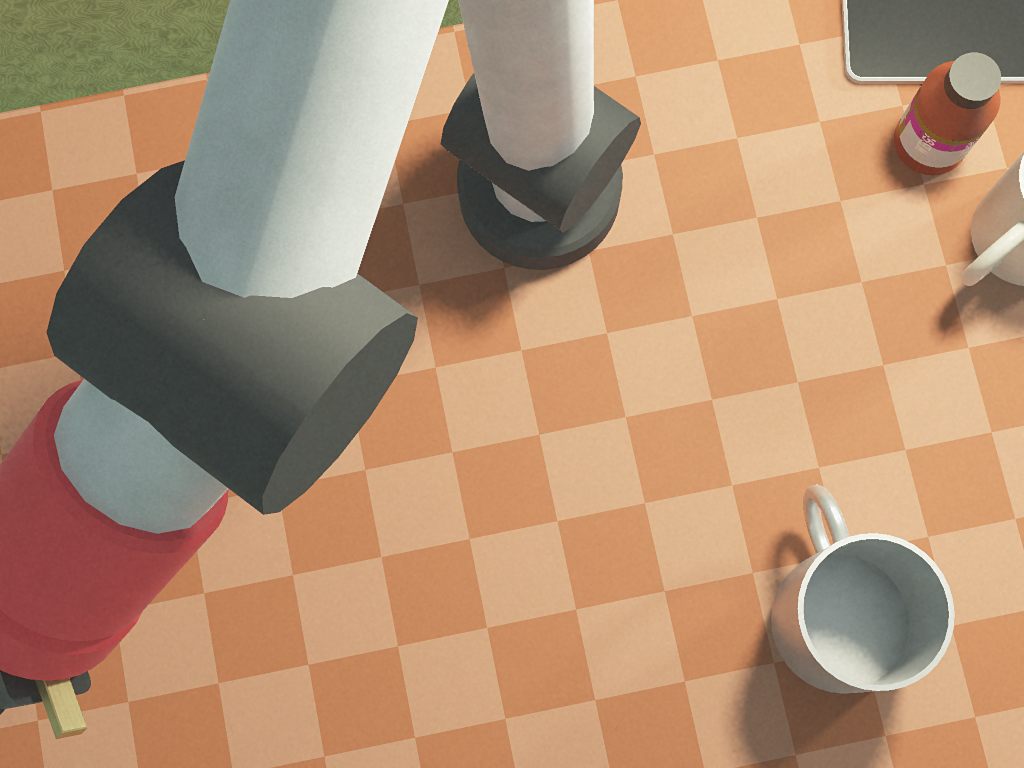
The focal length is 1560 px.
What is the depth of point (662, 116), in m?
1.012
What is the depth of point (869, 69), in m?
1.009
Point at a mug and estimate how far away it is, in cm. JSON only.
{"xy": [1002, 226], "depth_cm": 93.7}
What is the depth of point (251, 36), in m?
0.439
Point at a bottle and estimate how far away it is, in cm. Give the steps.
Location: (949, 114)
Edges: (917, 91), (982, 134)
Span in the image = √((982 - 917)² + (134 - 91)²) = 78 px
Actual span ≈ 4.6 cm
Depth = focal length × actual span / span in the image = 1560 × 4.6 / 78 = 92.0 cm
